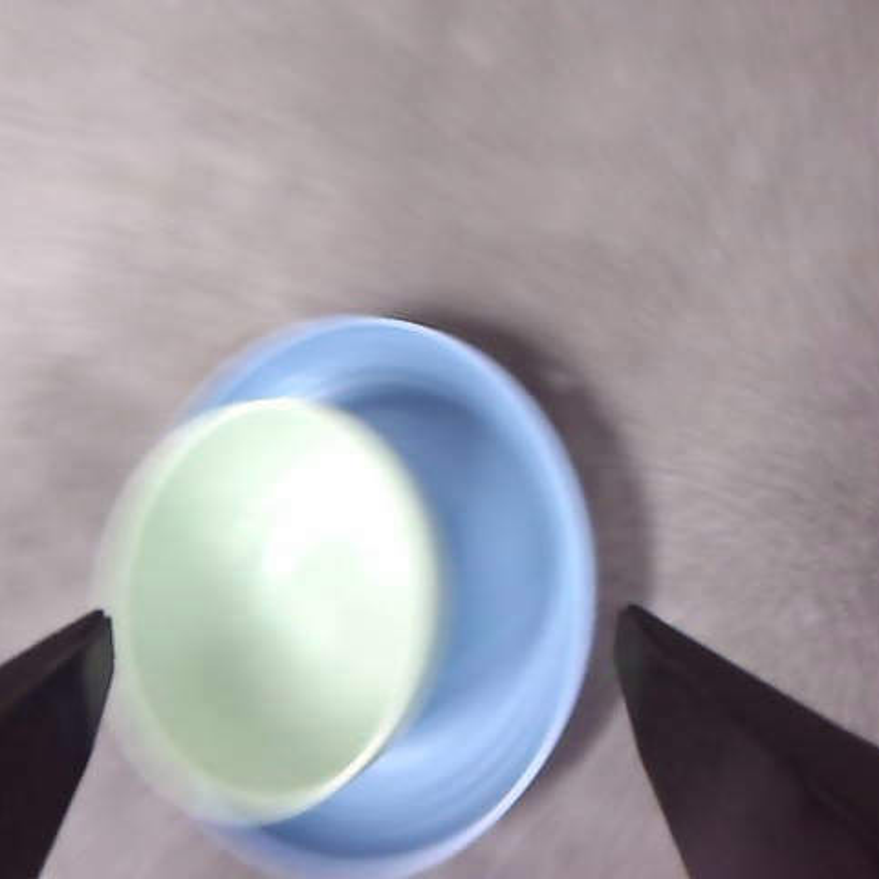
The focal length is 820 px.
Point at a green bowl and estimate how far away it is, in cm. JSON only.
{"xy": [266, 575], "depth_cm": 32.8}
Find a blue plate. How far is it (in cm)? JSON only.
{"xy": [486, 458], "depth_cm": 28.3}
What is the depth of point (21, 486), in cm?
44.6
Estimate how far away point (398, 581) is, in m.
0.29
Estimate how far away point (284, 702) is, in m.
0.31
